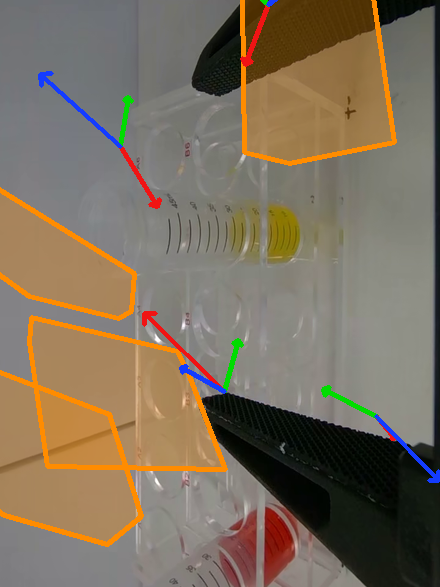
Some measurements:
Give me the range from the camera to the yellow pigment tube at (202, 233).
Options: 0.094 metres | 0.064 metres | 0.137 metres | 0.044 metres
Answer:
0.137 metres
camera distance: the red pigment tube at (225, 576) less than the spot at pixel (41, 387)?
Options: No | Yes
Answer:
Yes
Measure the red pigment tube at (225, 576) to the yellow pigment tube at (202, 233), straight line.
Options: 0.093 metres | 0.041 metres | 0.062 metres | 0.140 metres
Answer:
0.140 metres
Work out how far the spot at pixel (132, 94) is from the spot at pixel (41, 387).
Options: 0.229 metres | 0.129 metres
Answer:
0.229 metres
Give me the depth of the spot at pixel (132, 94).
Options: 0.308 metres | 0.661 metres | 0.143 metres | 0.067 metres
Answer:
0.308 metres
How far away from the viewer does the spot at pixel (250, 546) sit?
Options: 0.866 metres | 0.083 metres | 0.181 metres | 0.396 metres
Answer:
0.181 metres
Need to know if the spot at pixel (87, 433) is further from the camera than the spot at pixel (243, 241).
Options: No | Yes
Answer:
Yes
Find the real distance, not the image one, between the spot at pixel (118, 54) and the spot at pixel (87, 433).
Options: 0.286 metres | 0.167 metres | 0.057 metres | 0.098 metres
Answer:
0.286 metres
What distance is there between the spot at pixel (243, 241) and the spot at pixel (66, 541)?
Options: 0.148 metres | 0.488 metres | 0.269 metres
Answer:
0.269 metres
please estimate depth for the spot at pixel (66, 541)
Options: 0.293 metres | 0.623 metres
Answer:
0.293 metres
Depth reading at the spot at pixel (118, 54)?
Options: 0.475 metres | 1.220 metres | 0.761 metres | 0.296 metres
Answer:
0.296 metres
